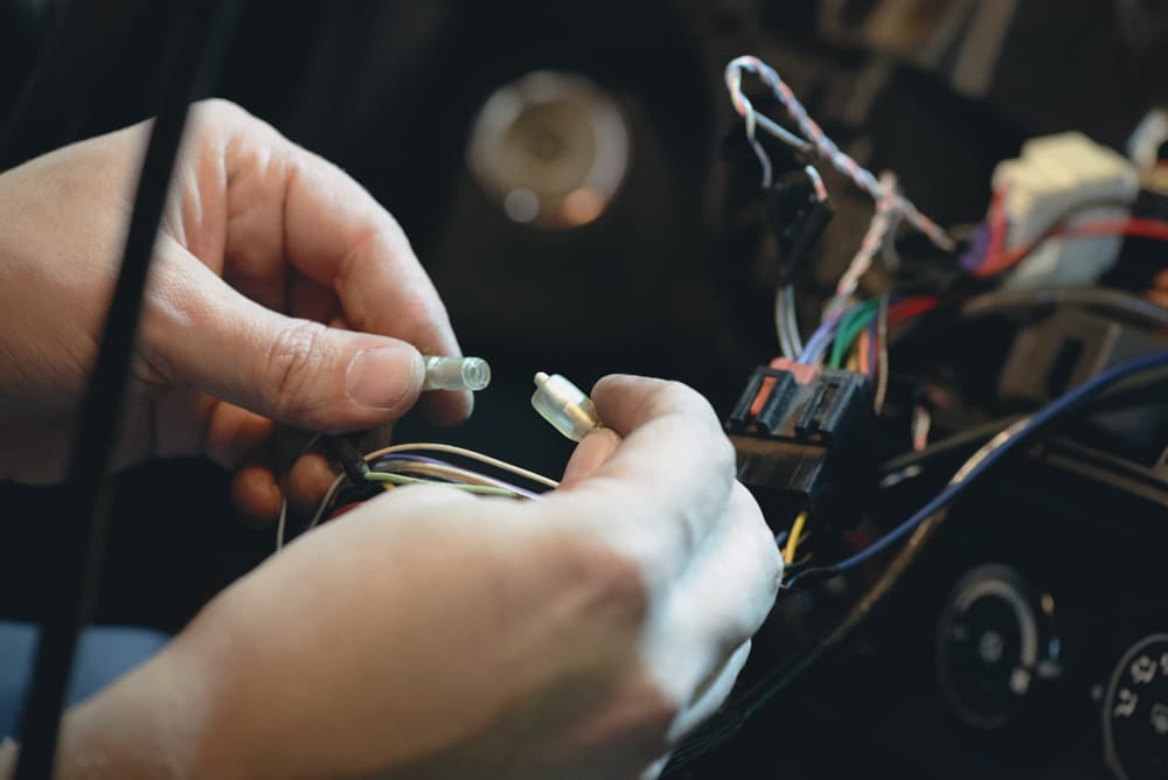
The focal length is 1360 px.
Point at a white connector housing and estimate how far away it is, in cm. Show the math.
Location: (1059, 196)
Endpoints: (1045, 285), (1080, 133)
Size in pixels = √((1080 − 1045)² + (285 − 133)²) = 156 px
Real size ≈ 5.3 cm
Depth = focal length × real size ÷ size in pixels = 1360 × 5.3 ÷ 156 = 46.2 cm
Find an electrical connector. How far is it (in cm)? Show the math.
Location: (804, 438)
Endpoints: (783, 360), (824, 512)
Size in pixels = √((824 − 783)² + (512 − 360)²) = 157 px
Real size ≈ 4.1 cm
Depth = focal length × real size ÷ size in pixels = 1360 × 4.1 ÷ 157 = 35.5 cm
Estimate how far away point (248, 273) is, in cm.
44.5
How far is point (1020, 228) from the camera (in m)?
0.46
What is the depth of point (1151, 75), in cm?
48.5
